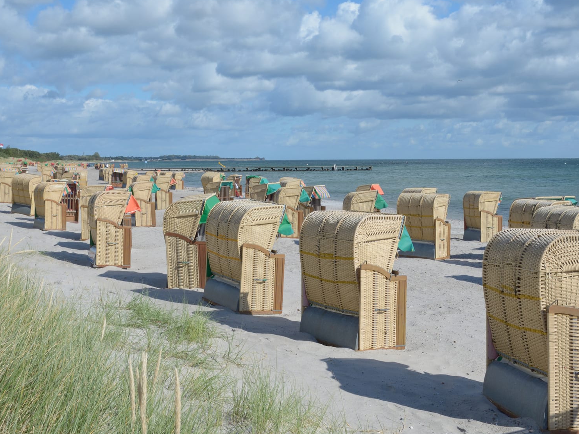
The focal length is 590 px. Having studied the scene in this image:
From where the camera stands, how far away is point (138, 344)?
17.5 feet

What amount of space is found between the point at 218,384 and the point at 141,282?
6.58m

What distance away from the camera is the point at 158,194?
2650cm

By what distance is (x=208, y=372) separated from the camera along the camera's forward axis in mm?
5061

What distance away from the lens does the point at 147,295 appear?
8540mm

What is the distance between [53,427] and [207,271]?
6964 millimetres

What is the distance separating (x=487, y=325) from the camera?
5.44 metres

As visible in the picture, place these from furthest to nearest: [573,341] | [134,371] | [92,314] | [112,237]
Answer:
[112,237], [92,314], [573,341], [134,371]

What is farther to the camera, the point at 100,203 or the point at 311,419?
the point at 100,203

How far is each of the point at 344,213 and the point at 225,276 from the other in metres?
2.61

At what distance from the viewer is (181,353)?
531 centimetres

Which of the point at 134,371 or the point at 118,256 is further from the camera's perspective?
the point at 118,256

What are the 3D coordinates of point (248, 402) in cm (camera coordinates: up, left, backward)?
(-132, 29, -420)

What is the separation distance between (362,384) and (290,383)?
83 centimetres

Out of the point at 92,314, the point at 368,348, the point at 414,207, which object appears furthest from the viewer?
the point at 414,207

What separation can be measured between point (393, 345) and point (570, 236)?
308cm

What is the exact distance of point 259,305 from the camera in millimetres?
8566

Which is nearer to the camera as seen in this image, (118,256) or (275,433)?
(275,433)

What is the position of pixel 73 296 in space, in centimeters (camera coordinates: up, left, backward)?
(-76, 205, -568)

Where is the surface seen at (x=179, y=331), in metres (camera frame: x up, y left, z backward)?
(-1.18, 1.13, -6.06)

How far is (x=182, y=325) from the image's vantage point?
6.15 m

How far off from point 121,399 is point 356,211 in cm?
484

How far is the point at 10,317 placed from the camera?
3.17 m
